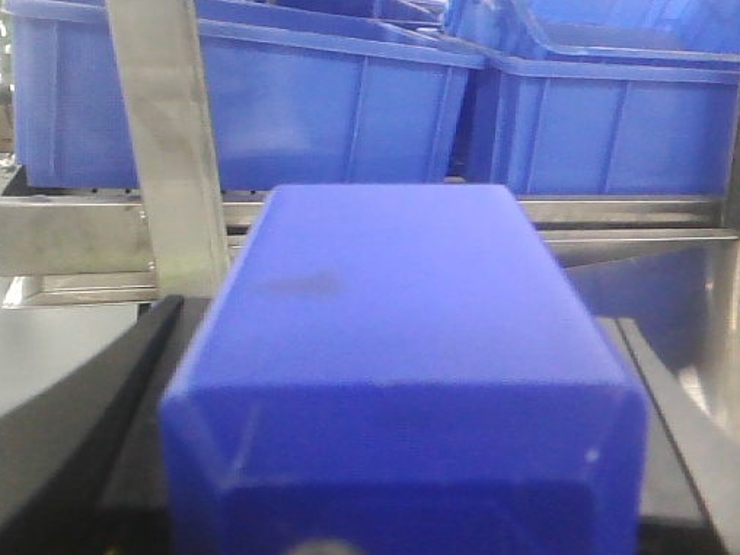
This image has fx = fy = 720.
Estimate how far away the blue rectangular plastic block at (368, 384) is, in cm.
6.8
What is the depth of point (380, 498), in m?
0.066
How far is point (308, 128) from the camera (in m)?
0.735
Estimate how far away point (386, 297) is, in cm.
8.7
